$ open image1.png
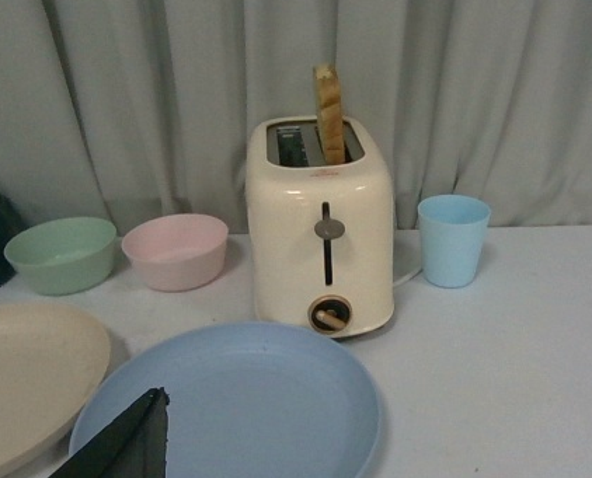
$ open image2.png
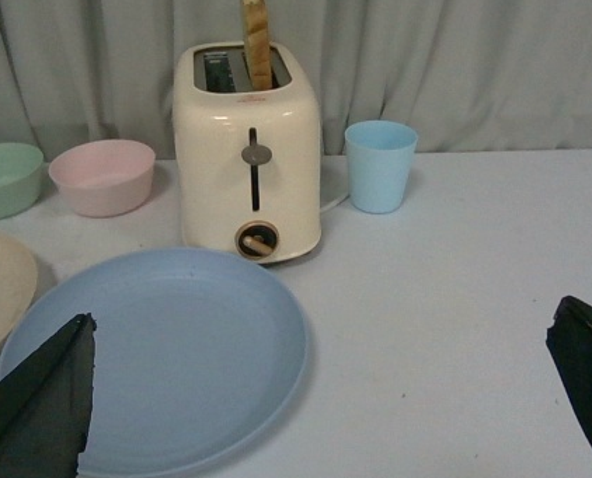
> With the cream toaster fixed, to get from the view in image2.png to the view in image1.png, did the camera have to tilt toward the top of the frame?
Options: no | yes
yes
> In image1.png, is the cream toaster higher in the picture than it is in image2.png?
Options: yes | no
no
